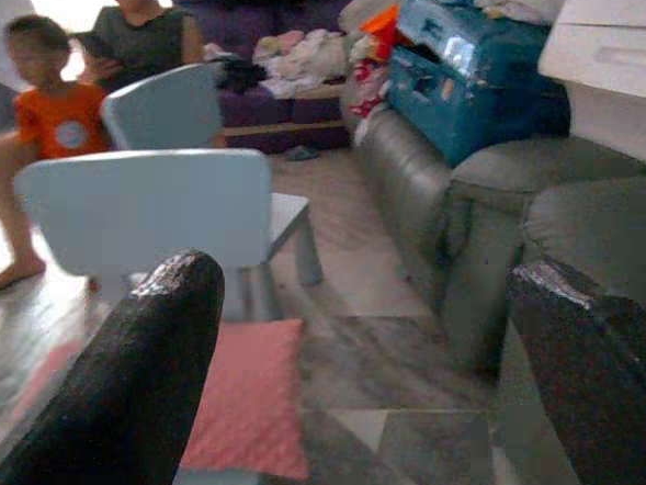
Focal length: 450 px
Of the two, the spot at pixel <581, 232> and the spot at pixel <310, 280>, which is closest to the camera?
spot at pixel <581, 232>
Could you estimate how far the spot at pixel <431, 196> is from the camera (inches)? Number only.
36.4
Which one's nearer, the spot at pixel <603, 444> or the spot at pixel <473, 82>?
spot at pixel <603, 444>
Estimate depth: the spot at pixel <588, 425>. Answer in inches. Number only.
3.0
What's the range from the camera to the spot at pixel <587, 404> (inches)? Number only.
2.9
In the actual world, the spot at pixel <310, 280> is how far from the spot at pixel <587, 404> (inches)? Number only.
49.7
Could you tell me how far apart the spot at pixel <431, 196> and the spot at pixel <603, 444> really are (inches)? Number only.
34.7
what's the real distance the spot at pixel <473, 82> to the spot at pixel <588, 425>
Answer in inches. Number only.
34.3
